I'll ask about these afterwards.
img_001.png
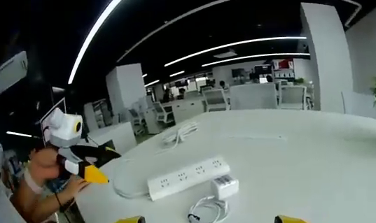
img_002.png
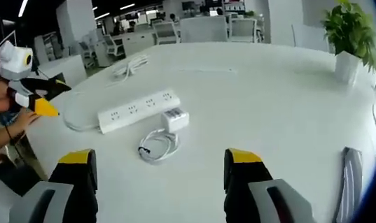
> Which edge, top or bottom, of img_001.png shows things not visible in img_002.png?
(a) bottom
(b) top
b
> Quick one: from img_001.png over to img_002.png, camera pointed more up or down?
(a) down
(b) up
a
